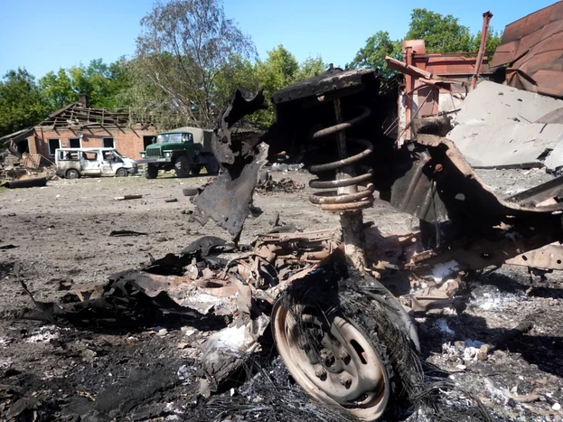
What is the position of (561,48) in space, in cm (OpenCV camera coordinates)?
(801, -465, 1137)

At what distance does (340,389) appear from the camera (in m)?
2.66

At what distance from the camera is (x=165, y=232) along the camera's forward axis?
28.3 feet

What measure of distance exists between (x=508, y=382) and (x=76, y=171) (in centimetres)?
2538

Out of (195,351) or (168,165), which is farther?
(168,165)

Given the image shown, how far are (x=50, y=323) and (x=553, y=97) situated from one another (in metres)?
12.4

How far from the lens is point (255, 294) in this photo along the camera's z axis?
3.33 meters

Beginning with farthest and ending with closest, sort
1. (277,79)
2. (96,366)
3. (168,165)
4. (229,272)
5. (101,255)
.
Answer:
(277,79) → (168,165) → (101,255) → (229,272) → (96,366)

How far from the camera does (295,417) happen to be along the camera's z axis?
261cm

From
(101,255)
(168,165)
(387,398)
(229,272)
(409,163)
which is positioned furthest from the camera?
(168,165)

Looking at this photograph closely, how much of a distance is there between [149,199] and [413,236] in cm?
1196

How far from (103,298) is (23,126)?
48.5 metres

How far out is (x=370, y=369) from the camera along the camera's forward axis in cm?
246

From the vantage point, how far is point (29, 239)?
818cm

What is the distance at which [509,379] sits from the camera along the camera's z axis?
117 inches

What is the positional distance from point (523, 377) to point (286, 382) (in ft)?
5.84

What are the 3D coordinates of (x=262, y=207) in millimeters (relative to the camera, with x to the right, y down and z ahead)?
(-556, -106, 11847)

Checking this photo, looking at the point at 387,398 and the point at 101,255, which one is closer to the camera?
the point at 387,398

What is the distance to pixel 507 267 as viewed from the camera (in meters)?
5.50

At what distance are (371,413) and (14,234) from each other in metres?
8.77

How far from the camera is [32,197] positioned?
1516 centimetres

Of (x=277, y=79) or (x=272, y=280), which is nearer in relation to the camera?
(x=272, y=280)

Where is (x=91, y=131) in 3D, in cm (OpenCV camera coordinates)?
(-1726, -724, 3692)
